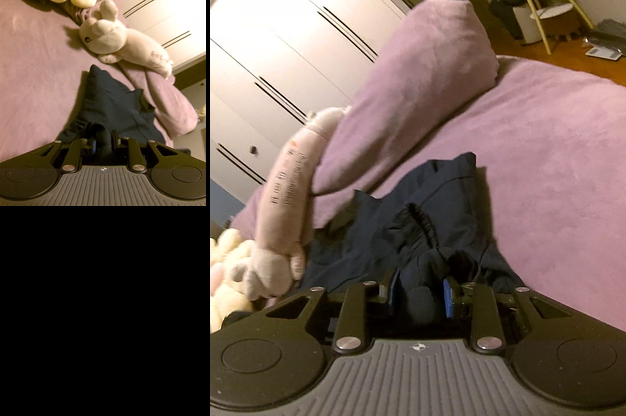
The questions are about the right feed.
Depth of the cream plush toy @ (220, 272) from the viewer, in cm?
71.4 centimeters.
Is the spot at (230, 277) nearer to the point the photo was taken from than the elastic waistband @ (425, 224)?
No.
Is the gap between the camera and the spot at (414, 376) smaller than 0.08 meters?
Yes.
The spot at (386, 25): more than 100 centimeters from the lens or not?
Yes.
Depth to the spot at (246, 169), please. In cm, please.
194.8 centimeters.
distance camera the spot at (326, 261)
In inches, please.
18.2 inches.
